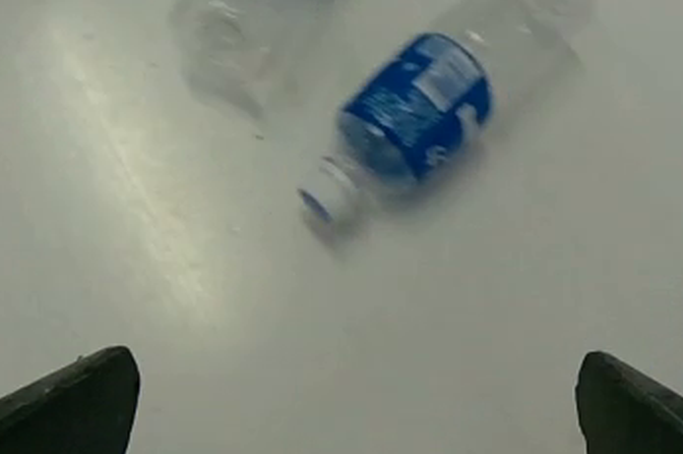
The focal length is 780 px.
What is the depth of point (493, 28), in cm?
49.8
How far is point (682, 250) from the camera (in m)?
0.493
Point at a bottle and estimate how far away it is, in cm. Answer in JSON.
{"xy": [469, 69], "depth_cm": 41.9}
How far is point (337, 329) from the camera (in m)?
0.440
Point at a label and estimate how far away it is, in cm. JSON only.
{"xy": [430, 99], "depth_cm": 41.1}
